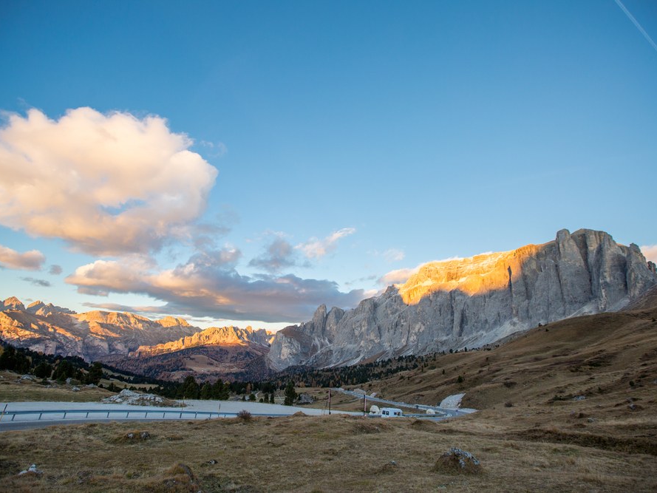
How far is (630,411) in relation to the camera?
39.7m

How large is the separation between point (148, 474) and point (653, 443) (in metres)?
33.6

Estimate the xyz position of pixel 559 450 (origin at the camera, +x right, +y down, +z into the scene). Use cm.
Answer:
(1750, 1544, 2814)

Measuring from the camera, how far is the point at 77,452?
27792mm

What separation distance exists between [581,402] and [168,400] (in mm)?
75548

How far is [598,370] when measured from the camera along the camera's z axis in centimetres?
7573

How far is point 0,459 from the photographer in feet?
77.0

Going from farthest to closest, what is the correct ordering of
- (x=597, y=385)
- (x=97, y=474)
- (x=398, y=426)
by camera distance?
(x=597, y=385), (x=398, y=426), (x=97, y=474)

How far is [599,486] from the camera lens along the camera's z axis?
60.0 feet

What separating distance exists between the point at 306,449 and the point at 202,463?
9.09 metres

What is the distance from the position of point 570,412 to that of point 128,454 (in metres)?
49.1

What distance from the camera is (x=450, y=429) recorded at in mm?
43951

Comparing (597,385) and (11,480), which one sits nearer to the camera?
(11,480)

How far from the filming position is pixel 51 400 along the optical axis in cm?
6088

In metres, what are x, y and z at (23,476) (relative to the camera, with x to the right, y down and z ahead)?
(-16.63, 12.54, 20.57)

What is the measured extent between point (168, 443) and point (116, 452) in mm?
5450

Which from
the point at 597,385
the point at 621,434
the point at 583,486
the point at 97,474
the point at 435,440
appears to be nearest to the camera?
the point at 583,486

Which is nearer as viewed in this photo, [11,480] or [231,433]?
[11,480]

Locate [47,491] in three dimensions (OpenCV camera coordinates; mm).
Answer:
(-13771, 12012, 18499)

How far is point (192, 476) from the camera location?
68.9 feet

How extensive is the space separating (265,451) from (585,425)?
30.5 meters

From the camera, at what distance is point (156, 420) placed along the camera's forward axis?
47.6 metres

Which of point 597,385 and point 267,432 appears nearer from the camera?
point 267,432
